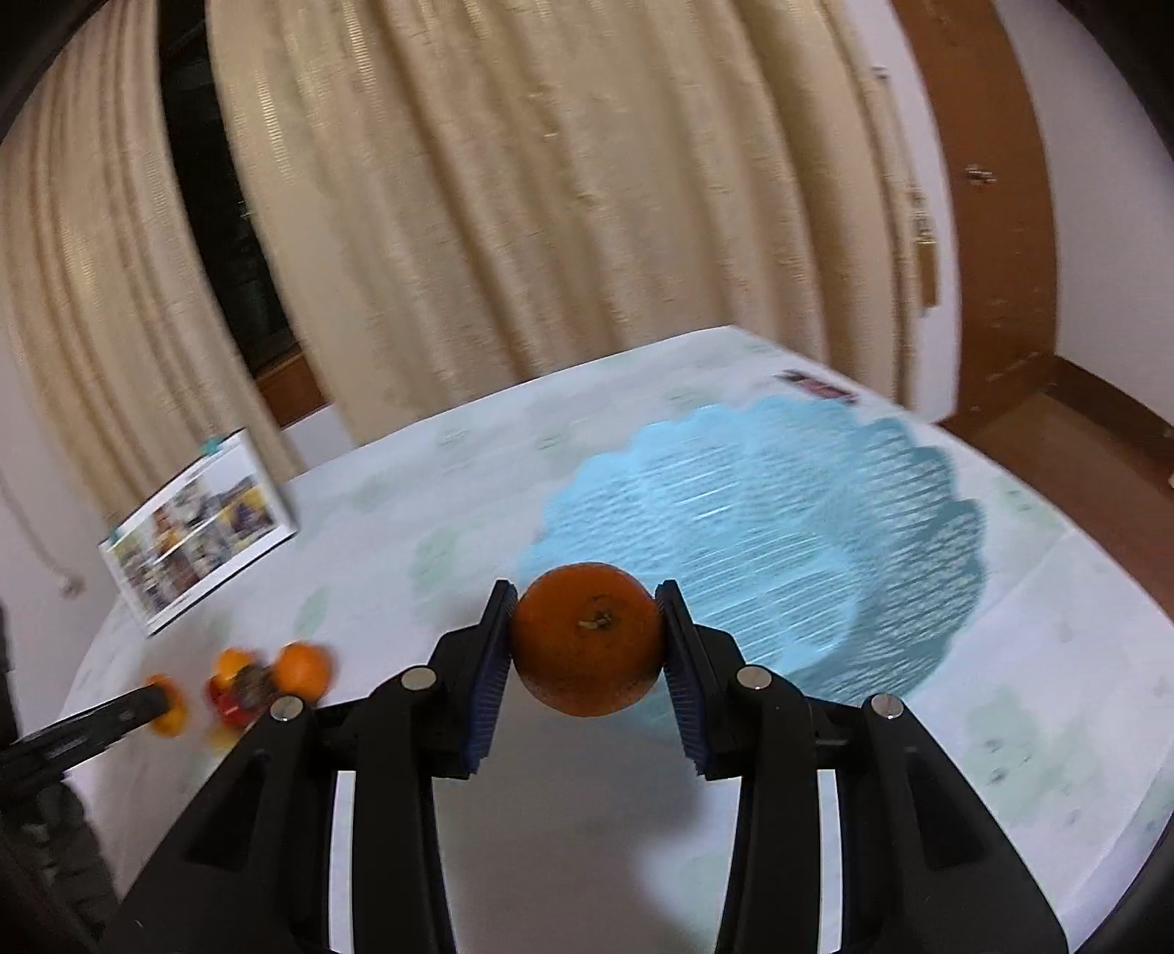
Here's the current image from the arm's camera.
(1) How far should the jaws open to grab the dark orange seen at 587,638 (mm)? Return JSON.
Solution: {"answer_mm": 36}
